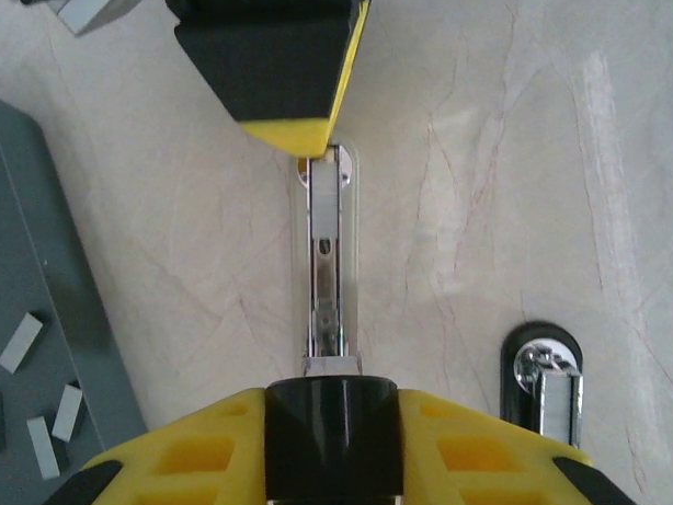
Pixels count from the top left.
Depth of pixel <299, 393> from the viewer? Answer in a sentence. Looking through the camera, pixel <299, 393> is about 0.082 m away.
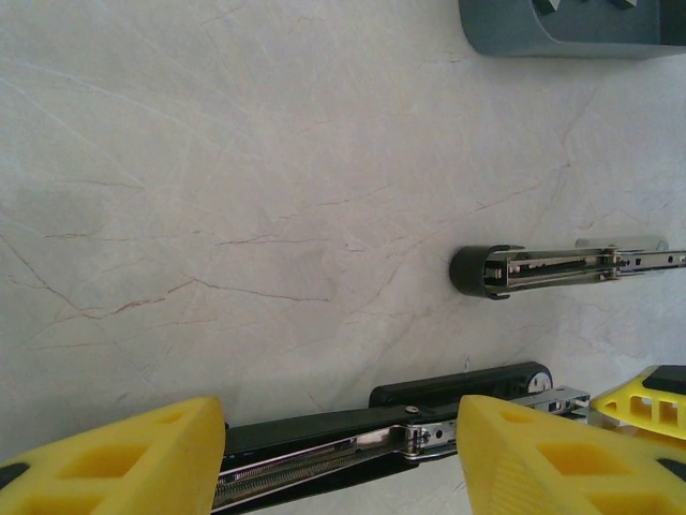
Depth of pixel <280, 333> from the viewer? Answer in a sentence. Looking through the camera, pixel <280, 333> is about 0.174 m away.
